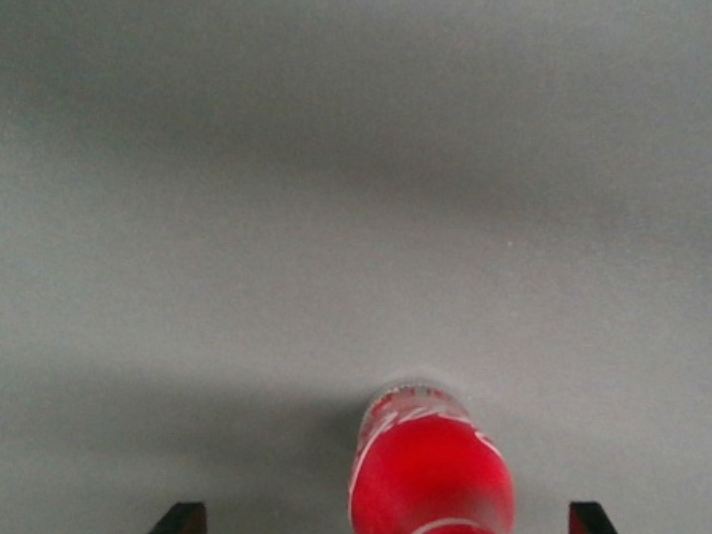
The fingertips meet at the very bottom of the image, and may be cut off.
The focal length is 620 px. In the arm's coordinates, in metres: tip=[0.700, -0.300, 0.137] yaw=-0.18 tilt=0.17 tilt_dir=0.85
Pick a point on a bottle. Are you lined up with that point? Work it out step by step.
Bottle: at (432, 497)
Going straight down, the gripper lands at: (380, 514)
Error right in the picture ≈ 0.013 m
Error up in the picture ≈ 0.006 m
Picture right, in the arm's axes = (cos(yaw), sin(yaw)) = (cos(-0.18), sin(-0.18)) = (0.984, -0.179)
Picture up, in the arm's axes = (-sin(yaw), cos(yaw)) = (0.179, 0.984)
Move = error right × picture right + error up × picture up = 0.013 × (0.984, -0.179) + 0.006 × (0.179, 0.984) = (0.014, 0.004) m
Target = tip + move = (0.700, -0.300) + (0.014, 0.004) = (0.714, -0.296) m
Distance to move = √(0.014² + 0.004²) = 0.015 m
Lined up (within 0.02 m)? 0.015 < 0.02, so yes
